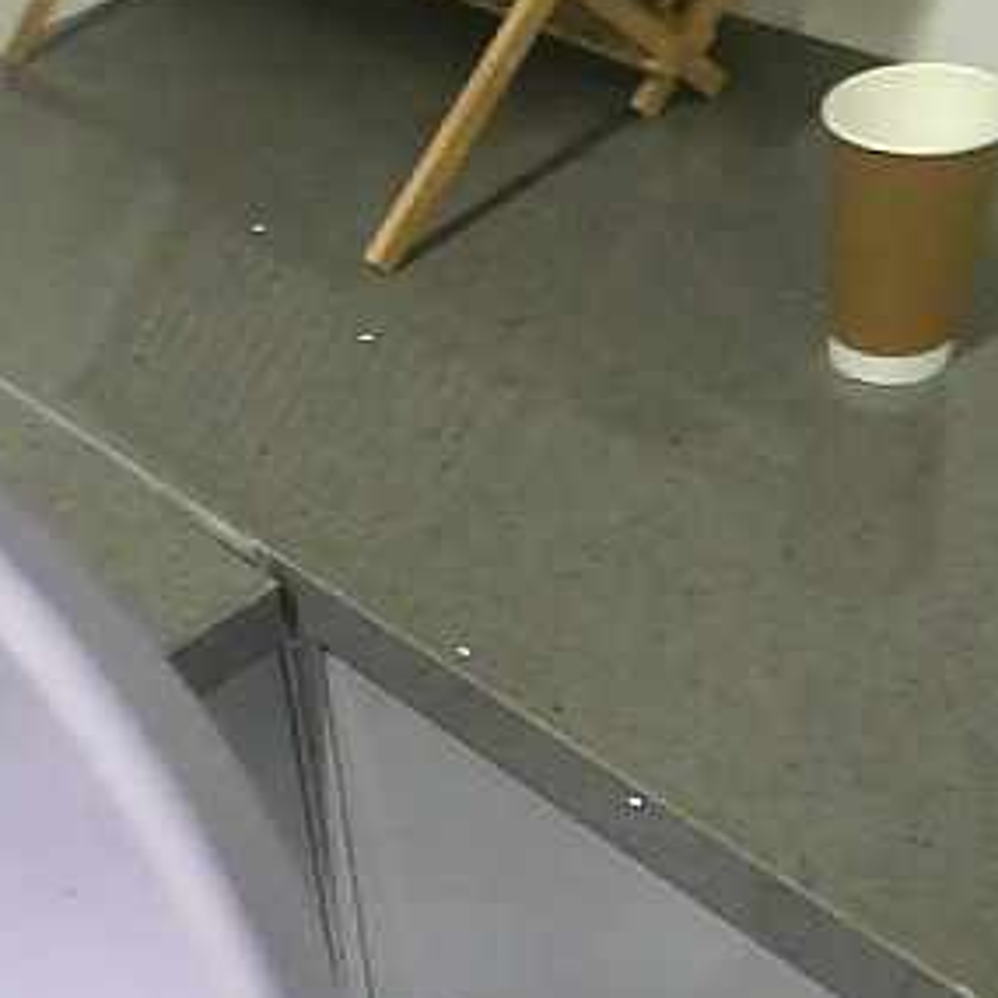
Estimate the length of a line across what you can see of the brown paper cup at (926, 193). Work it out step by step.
Actual size ≈ 14.7 cm
Edges: (926, 64), (926, 376)
Size in pixels = 376 - 64 = 312 px
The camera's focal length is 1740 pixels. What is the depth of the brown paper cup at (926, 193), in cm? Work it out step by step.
Distance = focal length * actual size / size in pixels = 1740 * 14.7 / 312 = 82.0 cm
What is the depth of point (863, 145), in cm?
78.9
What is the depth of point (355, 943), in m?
1.010
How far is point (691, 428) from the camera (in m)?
0.870
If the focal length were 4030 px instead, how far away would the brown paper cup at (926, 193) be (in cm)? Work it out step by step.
Distance = focal length * actual size / size in pixels = 4030 * 14.7 / 312 = 189.9 cm
